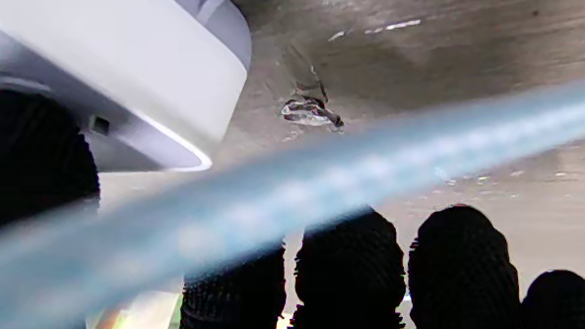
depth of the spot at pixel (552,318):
0.099m
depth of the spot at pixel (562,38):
0.078m
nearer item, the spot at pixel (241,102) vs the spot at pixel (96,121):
the spot at pixel (96,121)
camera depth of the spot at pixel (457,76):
0.094m
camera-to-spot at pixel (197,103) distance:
0.087m
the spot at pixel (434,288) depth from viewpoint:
0.105m
